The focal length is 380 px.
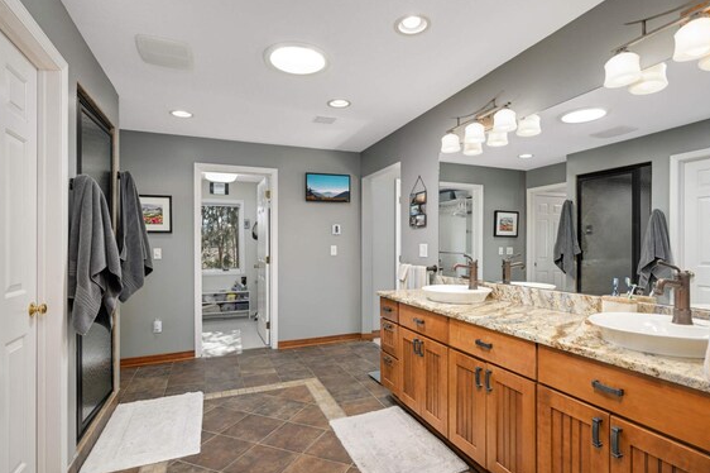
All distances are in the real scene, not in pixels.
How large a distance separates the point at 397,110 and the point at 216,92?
4.88 ft

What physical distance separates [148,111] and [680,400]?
12.9 ft

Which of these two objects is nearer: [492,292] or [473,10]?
[473,10]

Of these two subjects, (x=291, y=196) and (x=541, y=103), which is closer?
(x=541, y=103)

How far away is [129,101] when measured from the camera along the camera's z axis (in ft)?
10.4

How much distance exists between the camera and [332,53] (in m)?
2.35

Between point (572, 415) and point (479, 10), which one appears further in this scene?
point (479, 10)

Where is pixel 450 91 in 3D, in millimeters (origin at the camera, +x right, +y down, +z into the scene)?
(735, -1109, 2894)

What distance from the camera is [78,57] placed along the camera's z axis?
2157 millimetres

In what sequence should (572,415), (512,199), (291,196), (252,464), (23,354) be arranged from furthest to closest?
1. (291,196)
2. (512,199)
3. (252,464)
4. (23,354)
5. (572,415)

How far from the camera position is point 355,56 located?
7.79ft

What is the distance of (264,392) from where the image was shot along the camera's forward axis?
3.13 meters

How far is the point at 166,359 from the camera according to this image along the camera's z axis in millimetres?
4001

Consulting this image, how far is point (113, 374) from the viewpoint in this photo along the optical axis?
2890mm

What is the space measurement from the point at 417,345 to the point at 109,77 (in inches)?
111

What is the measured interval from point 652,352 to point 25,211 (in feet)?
8.33

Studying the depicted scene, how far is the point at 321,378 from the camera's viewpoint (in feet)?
11.2

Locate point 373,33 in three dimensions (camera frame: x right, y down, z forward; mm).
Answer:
(105, -1129, 2119)

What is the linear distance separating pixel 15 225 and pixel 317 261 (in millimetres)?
3183

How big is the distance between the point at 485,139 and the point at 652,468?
2.06 metres

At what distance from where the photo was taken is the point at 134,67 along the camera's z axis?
2569mm

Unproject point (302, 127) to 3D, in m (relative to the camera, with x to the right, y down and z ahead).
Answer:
(-0.52, -1.09, 3.80)

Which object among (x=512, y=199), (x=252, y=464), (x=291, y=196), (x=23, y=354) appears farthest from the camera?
(x=291, y=196)
